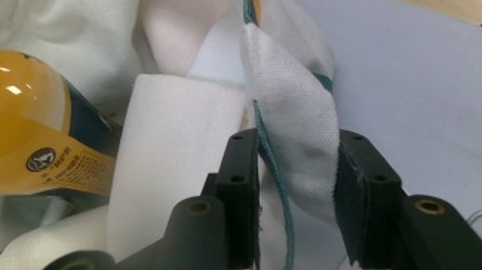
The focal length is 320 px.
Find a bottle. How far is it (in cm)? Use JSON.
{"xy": [36, 140], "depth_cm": 12.3}
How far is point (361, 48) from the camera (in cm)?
25.3
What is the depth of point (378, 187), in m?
0.08
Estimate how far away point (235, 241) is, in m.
0.08
